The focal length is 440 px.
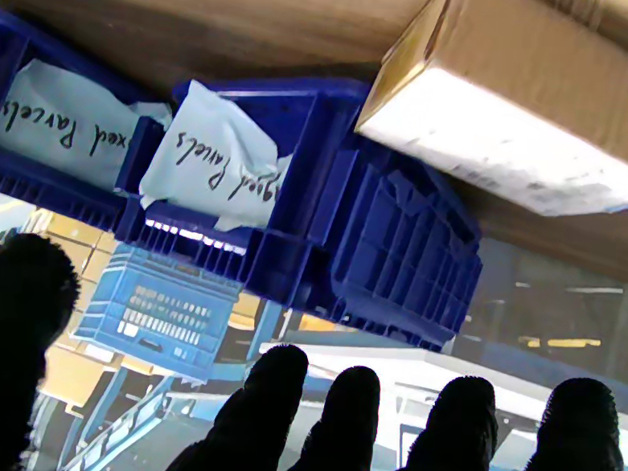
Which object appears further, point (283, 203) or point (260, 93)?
point (260, 93)

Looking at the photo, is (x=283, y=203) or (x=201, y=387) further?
(x=201, y=387)

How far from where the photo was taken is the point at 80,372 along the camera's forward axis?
1.779ft

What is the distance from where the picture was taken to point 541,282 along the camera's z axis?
506 mm

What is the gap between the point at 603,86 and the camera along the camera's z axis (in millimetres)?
172

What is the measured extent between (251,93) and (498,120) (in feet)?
0.57

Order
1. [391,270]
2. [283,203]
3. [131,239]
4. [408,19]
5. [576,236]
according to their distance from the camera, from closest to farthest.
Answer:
[408,19] < [283,203] < [391,270] < [131,239] < [576,236]

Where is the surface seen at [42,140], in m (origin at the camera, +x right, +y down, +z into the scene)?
(-0.230, -0.080, 0.373)

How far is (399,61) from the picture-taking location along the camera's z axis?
0.20 m

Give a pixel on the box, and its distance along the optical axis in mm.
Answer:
(535, 119), 167 mm

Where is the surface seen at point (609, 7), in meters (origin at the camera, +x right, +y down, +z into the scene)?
(0.107, -0.082, 0.161)

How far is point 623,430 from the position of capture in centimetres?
46.1

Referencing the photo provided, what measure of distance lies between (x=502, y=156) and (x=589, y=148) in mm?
37

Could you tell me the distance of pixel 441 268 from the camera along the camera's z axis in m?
0.35

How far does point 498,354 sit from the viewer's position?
50.2cm

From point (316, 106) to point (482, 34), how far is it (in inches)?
4.58

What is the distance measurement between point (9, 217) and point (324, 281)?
0.60 metres

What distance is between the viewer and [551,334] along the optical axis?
0.49 m
